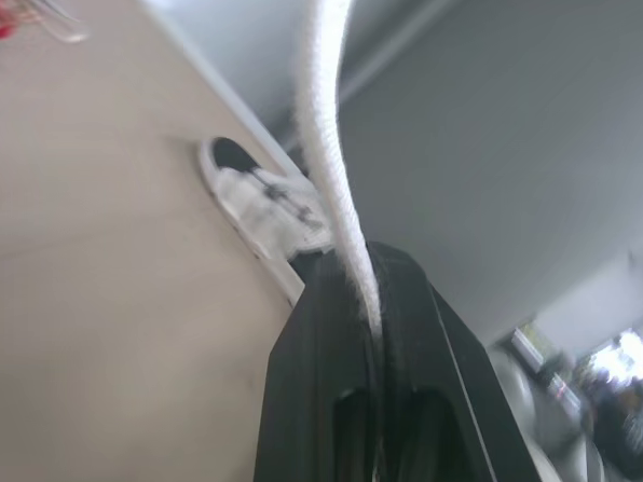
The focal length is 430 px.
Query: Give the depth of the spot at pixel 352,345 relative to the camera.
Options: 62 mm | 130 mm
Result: 62 mm
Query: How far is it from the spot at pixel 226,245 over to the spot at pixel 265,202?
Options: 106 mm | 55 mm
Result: 55 mm
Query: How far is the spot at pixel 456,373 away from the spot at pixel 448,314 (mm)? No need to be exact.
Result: 10 mm
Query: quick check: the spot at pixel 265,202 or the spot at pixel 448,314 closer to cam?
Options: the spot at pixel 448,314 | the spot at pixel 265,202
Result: the spot at pixel 448,314
